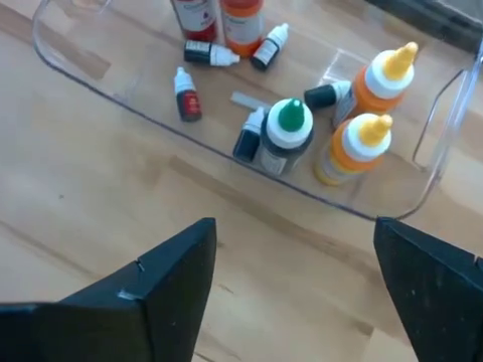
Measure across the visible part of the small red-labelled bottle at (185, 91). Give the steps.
Real size ≈ 4.9 cm
Endpoints: (181, 68), (192, 121)
Size in pixels = √((192 - 181)² + (121 - 68)²) = 54 px
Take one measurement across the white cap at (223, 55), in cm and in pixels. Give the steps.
Real size ≈ 2.3 cm
Endpoints: (210, 55), (236, 55)
Size in pixels = 236 - 210 = 26 px
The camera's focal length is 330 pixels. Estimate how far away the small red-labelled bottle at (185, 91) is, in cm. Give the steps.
Distance from the camera = focal length · real size / size in pixels = 330 · 4.9 / 54 = 29.9 cm
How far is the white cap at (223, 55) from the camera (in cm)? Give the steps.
Distance from the camera = focal length · real size / size in pixels = 330 · 2.3 / 26 = 29.2 cm
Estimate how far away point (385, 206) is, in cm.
29.1
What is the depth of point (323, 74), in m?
0.31
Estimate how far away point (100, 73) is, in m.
0.30
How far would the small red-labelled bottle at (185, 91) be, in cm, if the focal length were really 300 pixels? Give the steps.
Distance from the camera = focal length · real size / size in pixels = 300 · 4.9 / 54 = 27.2 cm
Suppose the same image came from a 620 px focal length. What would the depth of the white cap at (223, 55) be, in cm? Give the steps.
Distance from the camera = focal length · real size / size in pixels = 620 · 2.3 / 26 = 54.8 cm
